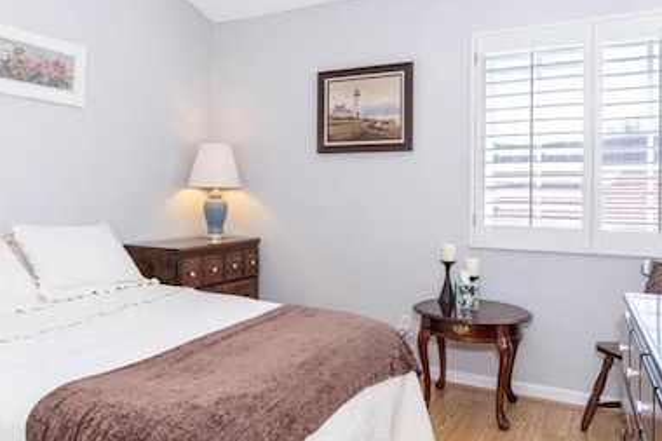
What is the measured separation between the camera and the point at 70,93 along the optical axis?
3.10 meters

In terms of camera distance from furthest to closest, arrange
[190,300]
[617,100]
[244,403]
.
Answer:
[617,100], [190,300], [244,403]

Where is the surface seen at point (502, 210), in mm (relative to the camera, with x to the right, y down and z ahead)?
(998, -67, 3407)

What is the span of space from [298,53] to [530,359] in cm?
251

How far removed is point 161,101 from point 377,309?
207 centimetres

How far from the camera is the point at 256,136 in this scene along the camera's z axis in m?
4.16

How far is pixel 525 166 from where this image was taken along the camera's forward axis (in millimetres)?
3334

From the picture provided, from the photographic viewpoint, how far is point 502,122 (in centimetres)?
336

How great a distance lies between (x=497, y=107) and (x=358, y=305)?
156 centimetres

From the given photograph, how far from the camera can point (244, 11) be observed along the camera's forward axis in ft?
13.4

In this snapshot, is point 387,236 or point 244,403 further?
point 387,236

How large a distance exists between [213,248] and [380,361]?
68.8 inches

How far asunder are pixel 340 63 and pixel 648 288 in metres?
2.26

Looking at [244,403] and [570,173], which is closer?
[244,403]

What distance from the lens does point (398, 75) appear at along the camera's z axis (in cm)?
364

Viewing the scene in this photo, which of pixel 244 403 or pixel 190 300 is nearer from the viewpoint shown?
pixel 244 403

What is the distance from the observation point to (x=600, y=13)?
3152mm

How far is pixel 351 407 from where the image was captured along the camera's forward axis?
1.91 meters

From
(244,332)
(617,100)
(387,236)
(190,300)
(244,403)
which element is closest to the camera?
(244,403)

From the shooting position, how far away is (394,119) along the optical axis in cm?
366

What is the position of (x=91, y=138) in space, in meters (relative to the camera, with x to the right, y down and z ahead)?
(-1.48, -0.50, 3.28)

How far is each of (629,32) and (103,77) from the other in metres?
3.00

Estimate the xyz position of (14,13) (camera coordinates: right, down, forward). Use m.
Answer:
(-1.69, -1.11, 2.78)
